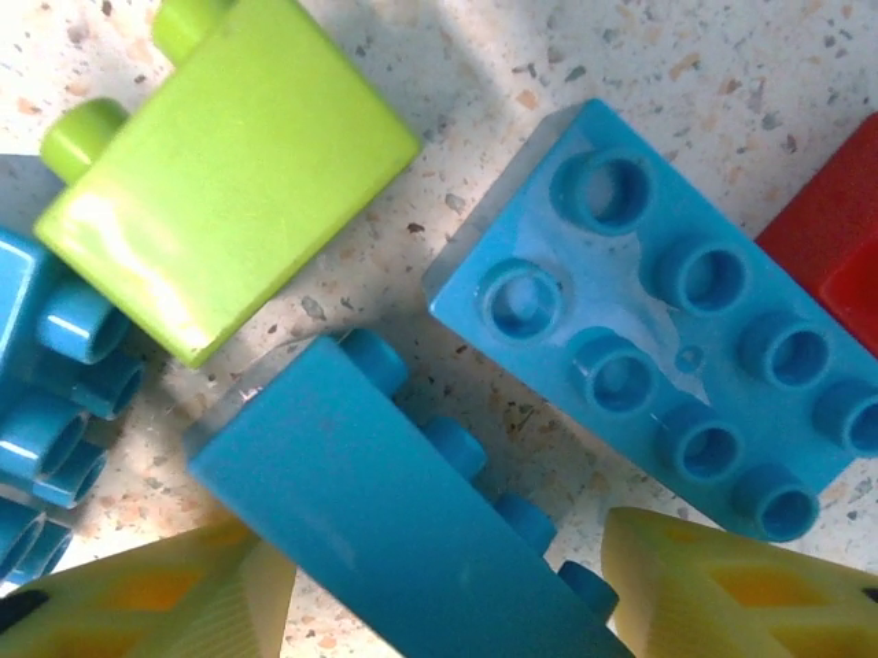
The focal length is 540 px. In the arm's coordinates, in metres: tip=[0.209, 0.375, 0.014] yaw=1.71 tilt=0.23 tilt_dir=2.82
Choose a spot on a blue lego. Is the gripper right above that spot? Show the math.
Blue lego: at (611, 288)
Going straight down, the gripper lands at: (449, 533)
Gap right in the image ≈ 0.018 m
Gap up in the image ≈ 0.045 m
Image right, in the arm's axes = (cos(yaw), sin(yaw)) = (cos(1.71), sin(1.71)) = (-0.139, 0.990)
Image up, in the arm's axes = (-sin(yaw), cos(yaw)) = (-0.990, -0.139)
Move = gap right × image right + gap up × image up = 0.018 × (-0.139, 0.990) + 0.045 × (-0.990, -0.139) = (-0.047, 0.012) m
Goal = tip + move = (0.209, 0.375) + (-0.047, 0.012) = (0.162, 0.387) m
Length of the move = √((-0.047)² + 0.012²) = 0.049 m
Lined up (within 0.02 m)? 0.049 ≥ 0.02, so no
